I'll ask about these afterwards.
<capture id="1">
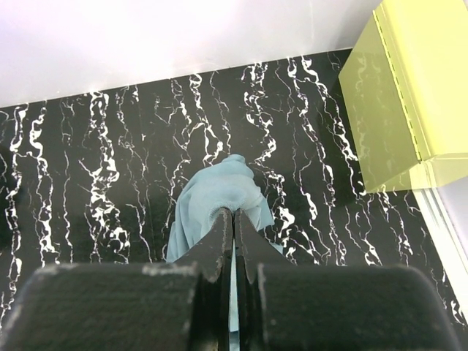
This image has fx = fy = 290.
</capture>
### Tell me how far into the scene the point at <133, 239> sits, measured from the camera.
approximately 526 millimetres

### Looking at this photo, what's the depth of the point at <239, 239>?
approximately 101 millimetres

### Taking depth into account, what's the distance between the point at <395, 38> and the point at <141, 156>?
approximately 487 millimetres

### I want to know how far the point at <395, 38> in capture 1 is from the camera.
approximately 432 millimetres

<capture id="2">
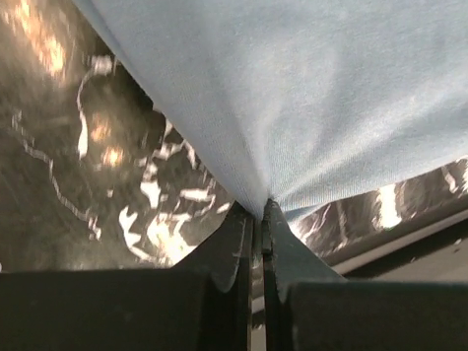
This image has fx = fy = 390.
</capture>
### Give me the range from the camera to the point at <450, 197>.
approximately 228 millimetres

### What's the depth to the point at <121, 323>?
approximately 33 millimetres

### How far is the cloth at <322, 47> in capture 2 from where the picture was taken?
approximately 138 millimetres

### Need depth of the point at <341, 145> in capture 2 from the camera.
approximately 151 millimetres

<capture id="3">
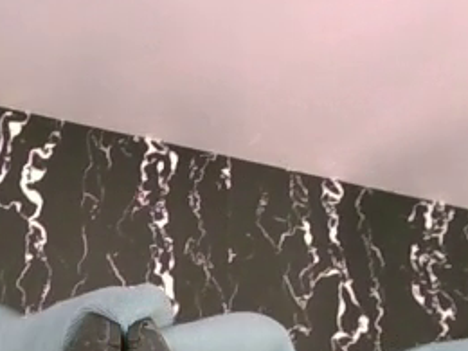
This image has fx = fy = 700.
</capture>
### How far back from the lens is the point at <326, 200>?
approximately 843 millimetres

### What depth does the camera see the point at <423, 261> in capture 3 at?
approximately 844 millimetres

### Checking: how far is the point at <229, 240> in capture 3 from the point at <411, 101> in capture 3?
approximately 234 millimetres

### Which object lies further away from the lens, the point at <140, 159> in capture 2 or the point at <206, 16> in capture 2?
the point at <140, 159> in capture 2

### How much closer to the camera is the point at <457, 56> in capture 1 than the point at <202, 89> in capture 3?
312 millimetres

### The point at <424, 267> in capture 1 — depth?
approximately 517 millimetres

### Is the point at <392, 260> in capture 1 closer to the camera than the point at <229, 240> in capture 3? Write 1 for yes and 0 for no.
1

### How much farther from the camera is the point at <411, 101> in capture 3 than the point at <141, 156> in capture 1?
181 millimetres

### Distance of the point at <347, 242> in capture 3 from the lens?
approximately 819 millimetres

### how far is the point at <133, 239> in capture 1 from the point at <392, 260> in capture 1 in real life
approximately 476 millimetres

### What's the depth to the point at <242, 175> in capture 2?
approximately 148 millimetres

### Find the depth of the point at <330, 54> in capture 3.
approximately 697 millimetres

